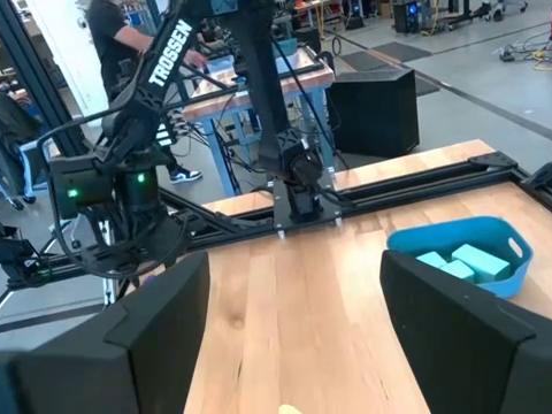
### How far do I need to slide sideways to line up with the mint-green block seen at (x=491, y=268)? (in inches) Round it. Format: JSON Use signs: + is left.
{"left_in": -10}

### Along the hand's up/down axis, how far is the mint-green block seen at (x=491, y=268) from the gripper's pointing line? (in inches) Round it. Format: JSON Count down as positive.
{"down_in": 7}

